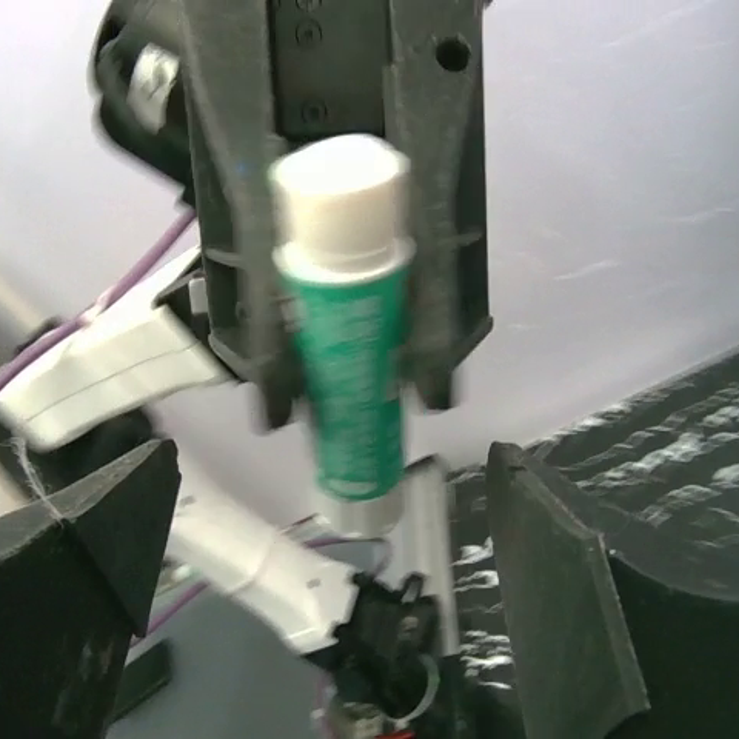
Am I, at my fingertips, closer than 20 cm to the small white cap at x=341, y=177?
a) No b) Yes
b
